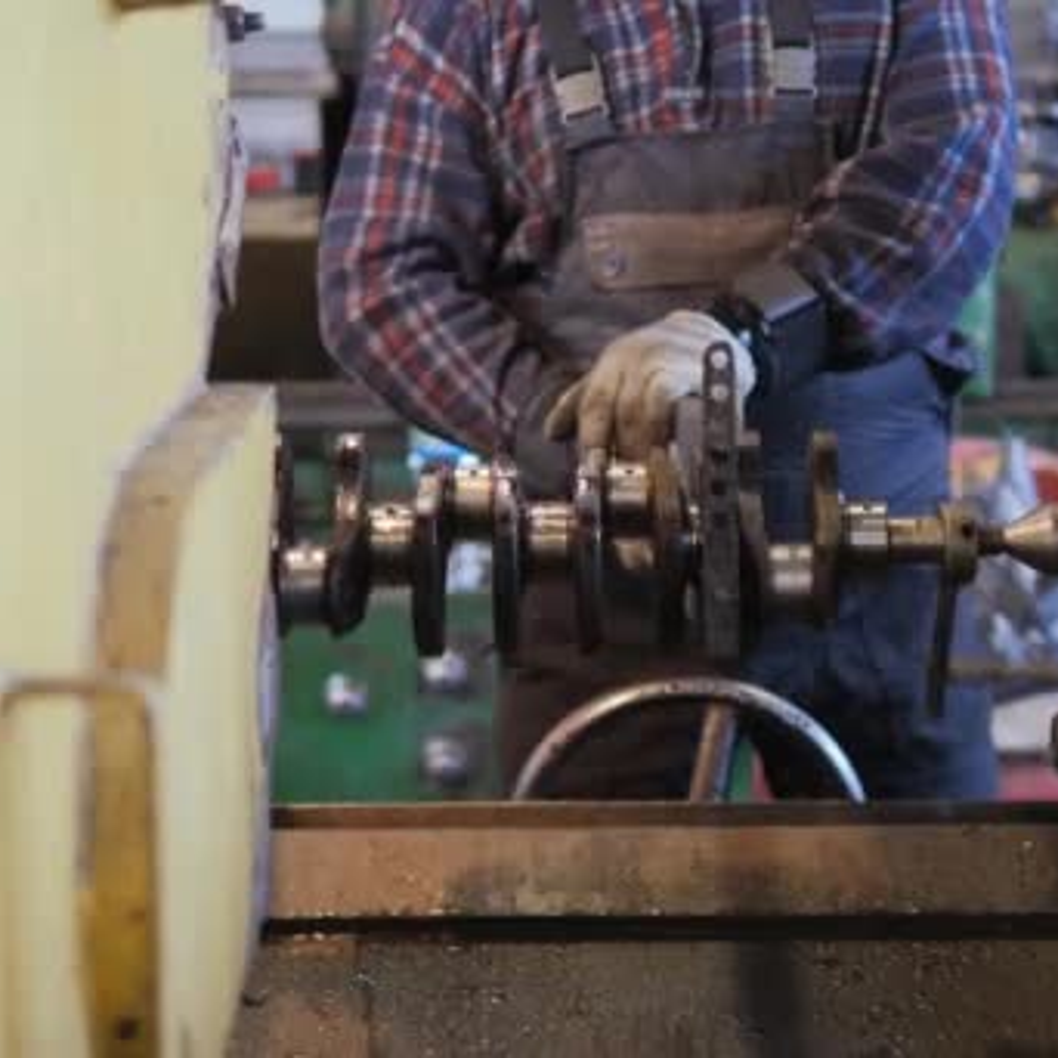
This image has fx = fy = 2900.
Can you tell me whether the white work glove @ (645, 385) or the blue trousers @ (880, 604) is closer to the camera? the white work glove
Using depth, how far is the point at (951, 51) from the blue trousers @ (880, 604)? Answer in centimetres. around 49.8 centimetres
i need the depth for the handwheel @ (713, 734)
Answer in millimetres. around 2254 millimetres
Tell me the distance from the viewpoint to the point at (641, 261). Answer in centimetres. around 260.6 centimetres
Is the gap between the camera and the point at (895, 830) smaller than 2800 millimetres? yes
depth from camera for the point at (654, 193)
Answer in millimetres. around 2587 millimetres
